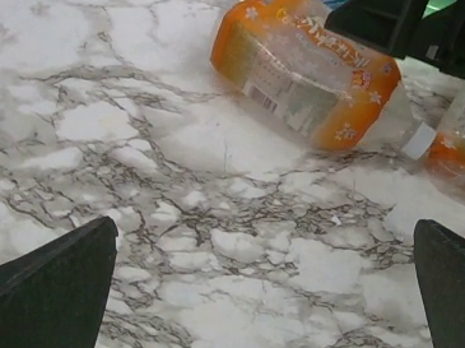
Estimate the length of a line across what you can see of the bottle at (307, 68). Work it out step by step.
Actual size ≈ 20.5 cm
Endpoints: (228, 6), (417, 155)
Size in pixels = √((417 - 228)² + (155 - 6)²) = 241 px
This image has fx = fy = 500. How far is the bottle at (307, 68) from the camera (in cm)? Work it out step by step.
Depth = focal length × actual size / size in pixels = 500 × 20.5 / 241 = 42.5 cm
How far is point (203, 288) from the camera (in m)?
0.340
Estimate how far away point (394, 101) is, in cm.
40.4
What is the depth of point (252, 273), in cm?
35.5
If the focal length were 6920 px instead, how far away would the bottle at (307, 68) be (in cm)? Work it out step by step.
Depth = focal length × actual size / size in pixels = 6920 × 20.5 / 241 = 588.6 cm
